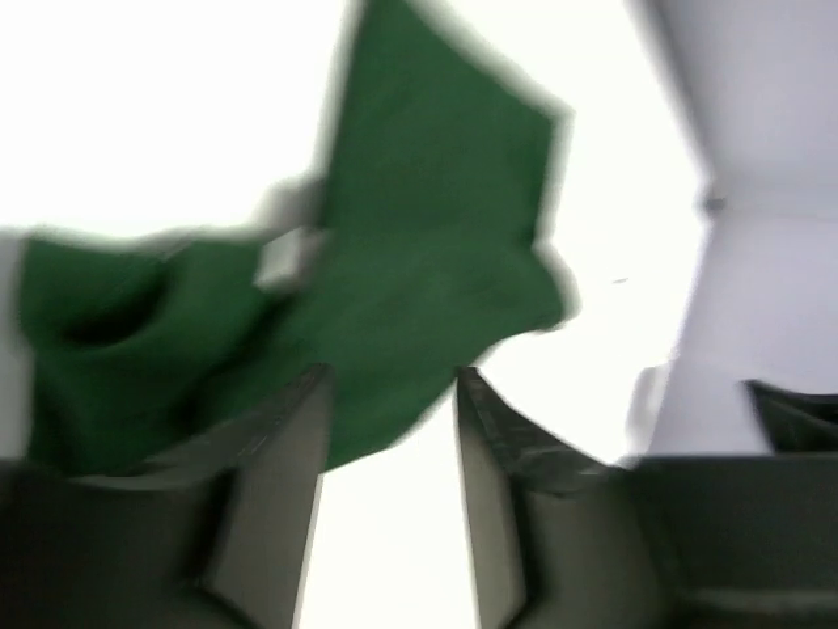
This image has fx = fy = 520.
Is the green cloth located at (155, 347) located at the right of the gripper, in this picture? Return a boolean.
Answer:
false
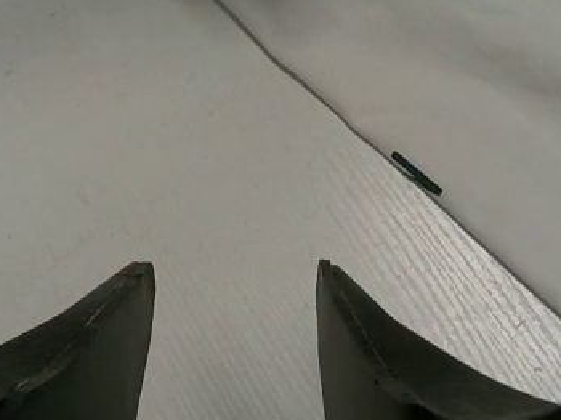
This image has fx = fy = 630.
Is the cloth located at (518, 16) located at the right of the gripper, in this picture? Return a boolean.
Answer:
true
